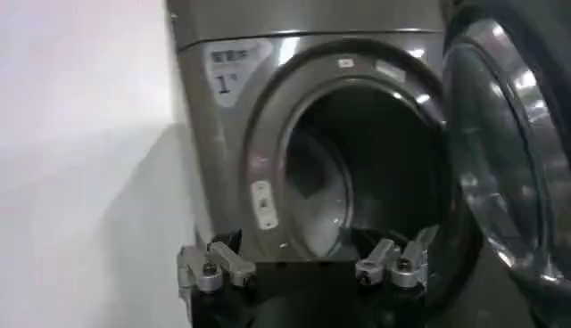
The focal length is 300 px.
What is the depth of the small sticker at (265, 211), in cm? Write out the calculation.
True size ≈ 8.4 cm
Edge pixels: (259, 181), (269, 229)
Apparent size = √((269 − 259)² + (229 − 181)²) = 49 px
Depth = focal length × true size ÷ apparent size = 300 × 8.4 ÷ 49 = 51.4 cm
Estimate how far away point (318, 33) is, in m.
0.60
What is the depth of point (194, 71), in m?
0.53
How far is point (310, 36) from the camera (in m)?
0.59
